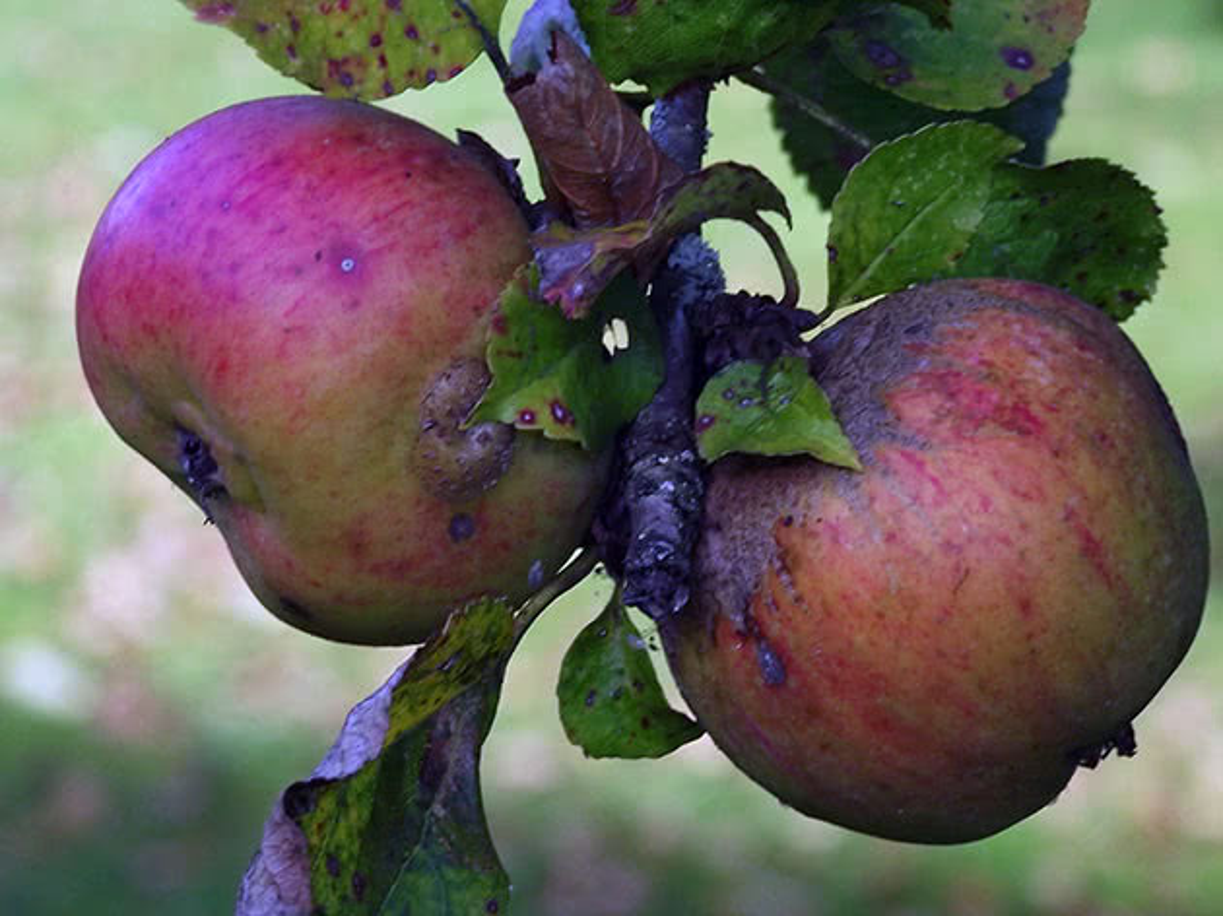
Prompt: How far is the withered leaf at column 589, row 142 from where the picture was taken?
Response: 34.4 centimetres.

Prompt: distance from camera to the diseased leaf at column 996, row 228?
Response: 38.8 centimetres.

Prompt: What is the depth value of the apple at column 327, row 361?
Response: 34.7 centimetres.

